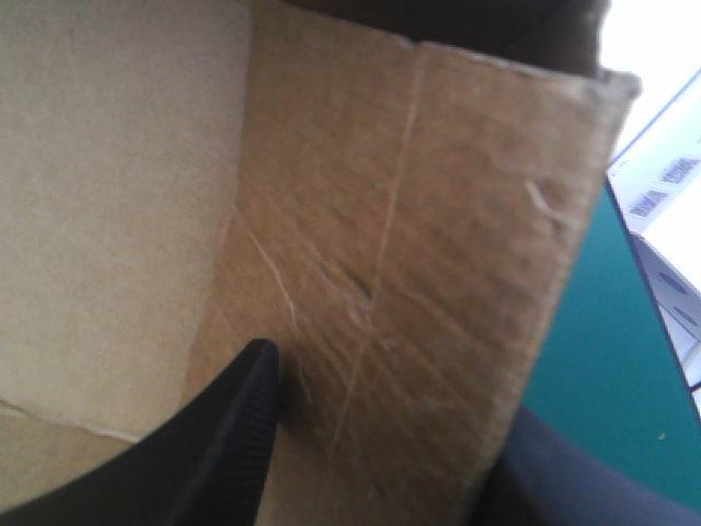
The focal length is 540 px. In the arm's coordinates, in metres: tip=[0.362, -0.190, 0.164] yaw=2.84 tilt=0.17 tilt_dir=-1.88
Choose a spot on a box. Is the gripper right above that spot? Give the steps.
Box: pixel (461, 191)
Spot straight below the gripper: (355, 379)
Offset right in the image ≈ 0.014 m
Offset up in the image ≈ 0.047 m
Image right, in the arm's axes = (cos(yaw), sin(yaw)) = (cos(2.84), sin(2.84)) = (-0.955, 0.297)
Image up, in the arm's axes = (-sin(yaw), cos(yaw)) = (-0.297, -0.955)
Move = offset right × image right + offset up × image up = 0.014 × (-0.955, 0.297) + 0.047 × (-0.297, -0.955) = (-0.027, -0.041) m
Target = tip + move = (0.362, -0.190) + (-0.027, -0.041) = (0.335, -0.231) m
Distance to move = √((-0.027)² + (-0.041)²) = 0.049 m
Lined up (within 0.02 m)? 0.049 ≥ 0.02, so no
